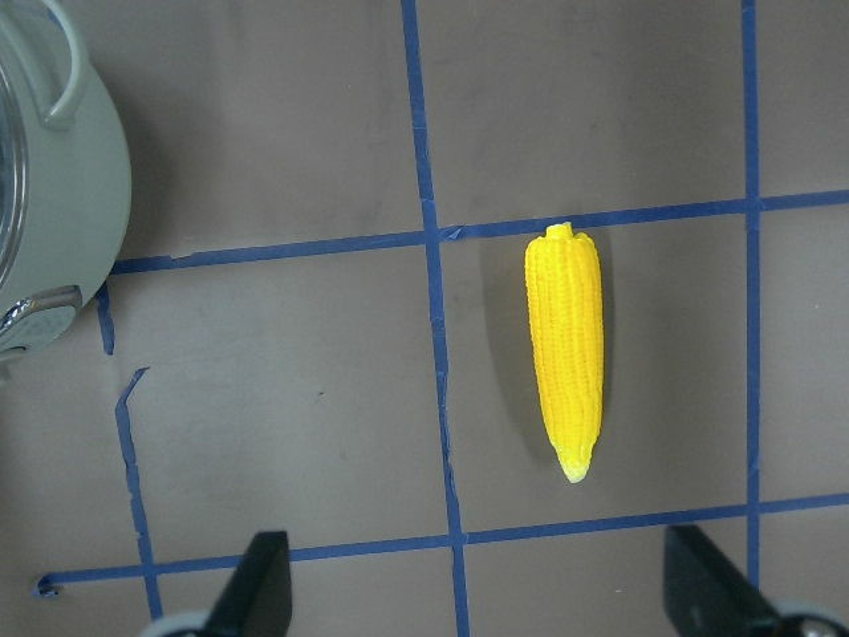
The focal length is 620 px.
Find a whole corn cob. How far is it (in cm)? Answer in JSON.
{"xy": [561, 259], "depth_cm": 41.0}
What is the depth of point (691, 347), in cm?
46.8
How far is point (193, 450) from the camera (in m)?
0.474
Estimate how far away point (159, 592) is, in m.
0.492
